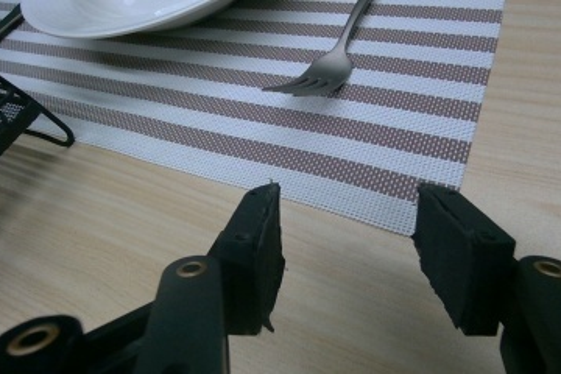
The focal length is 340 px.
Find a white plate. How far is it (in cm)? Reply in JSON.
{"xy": [67, 19], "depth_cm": 21.0}
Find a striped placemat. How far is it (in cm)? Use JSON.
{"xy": [158, 97], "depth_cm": 20.1}
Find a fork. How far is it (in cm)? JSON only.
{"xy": [328, 74], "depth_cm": 17.7}
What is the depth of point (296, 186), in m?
0.150
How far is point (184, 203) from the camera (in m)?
0.158
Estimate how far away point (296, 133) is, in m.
0.165
